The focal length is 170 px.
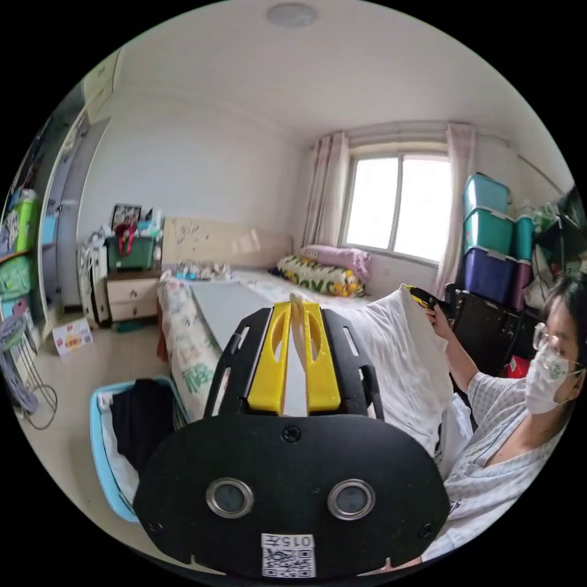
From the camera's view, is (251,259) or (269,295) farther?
(251,259)

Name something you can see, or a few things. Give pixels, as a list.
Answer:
- shirt [397, 360]

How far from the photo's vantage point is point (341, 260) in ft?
7.849

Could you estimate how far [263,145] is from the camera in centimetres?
250.7

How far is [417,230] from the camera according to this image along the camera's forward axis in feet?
7.472

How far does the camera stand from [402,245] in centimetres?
251.5

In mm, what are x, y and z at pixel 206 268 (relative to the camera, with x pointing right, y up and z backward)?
(-1232, 419, -2175)

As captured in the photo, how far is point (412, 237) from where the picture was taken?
236.5 centimetres

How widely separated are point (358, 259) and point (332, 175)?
6.254 feet

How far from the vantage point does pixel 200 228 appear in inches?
94.36

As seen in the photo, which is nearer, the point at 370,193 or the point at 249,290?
the point at 249,290

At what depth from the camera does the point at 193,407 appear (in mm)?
440

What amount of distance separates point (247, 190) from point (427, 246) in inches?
127.34

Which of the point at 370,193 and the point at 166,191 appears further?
the point at 370,193

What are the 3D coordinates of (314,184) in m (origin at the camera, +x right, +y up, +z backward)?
(0.395, 2.359, -3.078)

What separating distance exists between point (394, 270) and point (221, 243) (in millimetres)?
2896

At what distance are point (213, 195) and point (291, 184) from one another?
1.728m

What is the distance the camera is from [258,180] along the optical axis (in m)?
2.767
